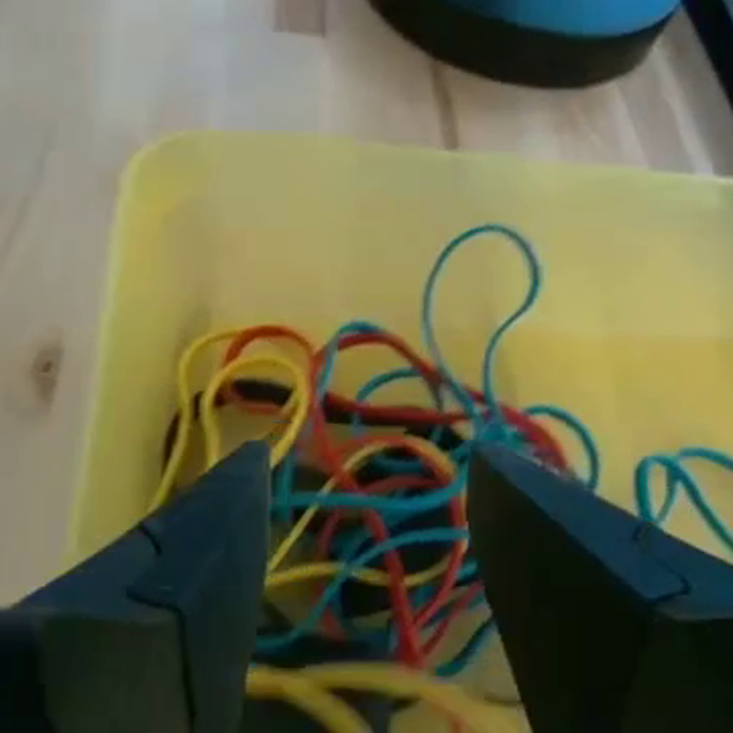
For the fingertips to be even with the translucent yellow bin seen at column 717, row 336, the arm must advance 12.5 centimeters.
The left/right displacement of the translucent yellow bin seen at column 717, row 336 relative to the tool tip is 12.9 centimeters to the right.
